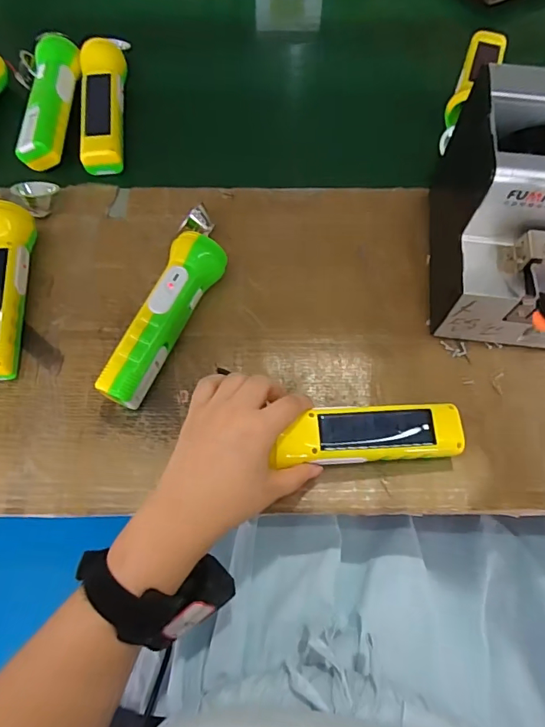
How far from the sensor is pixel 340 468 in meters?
0.38

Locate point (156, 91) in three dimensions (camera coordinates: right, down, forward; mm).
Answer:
(-220, -516, 864)

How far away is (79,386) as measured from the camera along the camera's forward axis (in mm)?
412

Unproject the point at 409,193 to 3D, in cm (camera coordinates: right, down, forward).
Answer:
(14.8, -18.3, 49.2)

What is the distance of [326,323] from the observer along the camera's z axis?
43.8 cm

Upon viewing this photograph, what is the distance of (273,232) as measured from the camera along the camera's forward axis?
481mm

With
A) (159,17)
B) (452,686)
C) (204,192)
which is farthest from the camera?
(159,17)

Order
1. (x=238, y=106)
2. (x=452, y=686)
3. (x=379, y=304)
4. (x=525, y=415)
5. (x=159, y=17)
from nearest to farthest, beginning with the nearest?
1. (x=452, y=686)
2. (x=525, y=415)
3. (x=379, y=304)
4. (x=159, y=17)
5. (x=238, y=106)

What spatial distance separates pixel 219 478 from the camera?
0.30 metres

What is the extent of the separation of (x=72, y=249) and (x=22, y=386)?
151 millimetres

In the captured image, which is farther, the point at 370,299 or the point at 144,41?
the point at 144,41

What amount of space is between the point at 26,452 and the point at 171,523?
174 millimetres

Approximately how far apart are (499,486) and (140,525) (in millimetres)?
286

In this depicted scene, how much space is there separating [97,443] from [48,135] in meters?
0.34

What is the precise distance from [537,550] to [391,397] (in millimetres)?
261

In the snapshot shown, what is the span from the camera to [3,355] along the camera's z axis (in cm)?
39.1

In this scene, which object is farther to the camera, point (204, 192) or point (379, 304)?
point (204, 192)

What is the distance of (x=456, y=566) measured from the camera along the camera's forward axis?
44.0 cm

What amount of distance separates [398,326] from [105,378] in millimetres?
268

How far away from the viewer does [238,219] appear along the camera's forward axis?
1.583ft

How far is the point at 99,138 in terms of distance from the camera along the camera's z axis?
492mm

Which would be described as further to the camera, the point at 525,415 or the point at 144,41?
the point at 144,41

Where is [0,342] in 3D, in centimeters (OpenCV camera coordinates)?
(-23.5, -1.8, 39.3)
